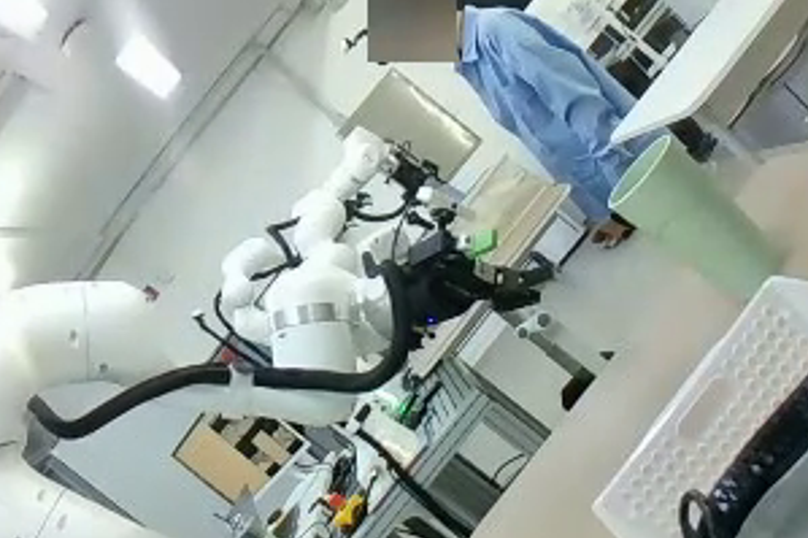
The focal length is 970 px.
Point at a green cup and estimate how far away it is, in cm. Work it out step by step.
Location: (674, 201)
Opposite edges: (670, 252), (725, 197)
Span in the image = √((725 − 670)² + (252 − 197)²) = 78 px
Real span ≈ 7.2 cm
Distance = focal length × real span ÷ span in the image = 970 × 7.2 ÷ 78 = 89.5 cm
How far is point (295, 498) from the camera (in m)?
2.778
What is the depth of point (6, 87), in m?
3.040
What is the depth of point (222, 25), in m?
4.818
